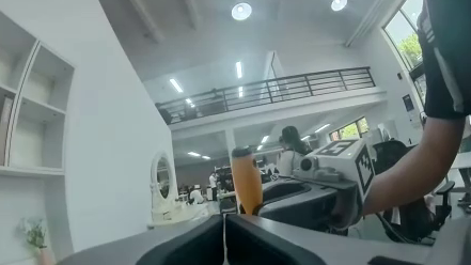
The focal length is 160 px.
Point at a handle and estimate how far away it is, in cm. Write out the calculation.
Pixel: (246, 182)
Opposite edges: (233, 183), (260, 178)
Apparent span = √((260 - 233)² + (183 - 178)²) = 27 px
True span ≈ 2.7 cm
Distance from the camera = focal length × true span / apparent span = 160 × 2.7 / 27 = 16.0 cm
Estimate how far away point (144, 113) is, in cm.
195.6
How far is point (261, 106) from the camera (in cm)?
443.4
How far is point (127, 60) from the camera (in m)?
1.67
